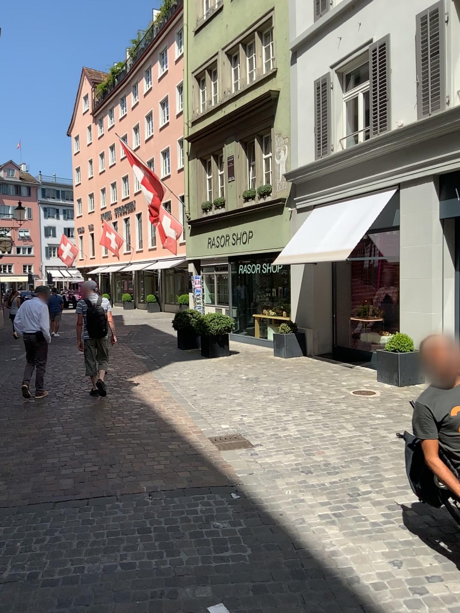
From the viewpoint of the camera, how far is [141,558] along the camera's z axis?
301 centimetres

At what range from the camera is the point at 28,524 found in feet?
11.3

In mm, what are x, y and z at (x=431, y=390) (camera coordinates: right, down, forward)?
(1242, 531, 3168)

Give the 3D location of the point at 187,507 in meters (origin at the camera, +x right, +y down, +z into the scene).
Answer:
(-0.32, 1.47, 3.69)

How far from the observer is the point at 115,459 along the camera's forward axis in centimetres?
465

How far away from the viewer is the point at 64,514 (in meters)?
3.59

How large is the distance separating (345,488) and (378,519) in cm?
53

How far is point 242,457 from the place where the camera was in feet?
15.4

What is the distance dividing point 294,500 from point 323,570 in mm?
906

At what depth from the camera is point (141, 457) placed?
472 cm

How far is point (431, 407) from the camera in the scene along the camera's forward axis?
122 inches

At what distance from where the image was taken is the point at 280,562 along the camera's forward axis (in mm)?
2973

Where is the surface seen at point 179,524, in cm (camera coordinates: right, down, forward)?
(-34, 148, 343)

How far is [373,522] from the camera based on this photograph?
345cm
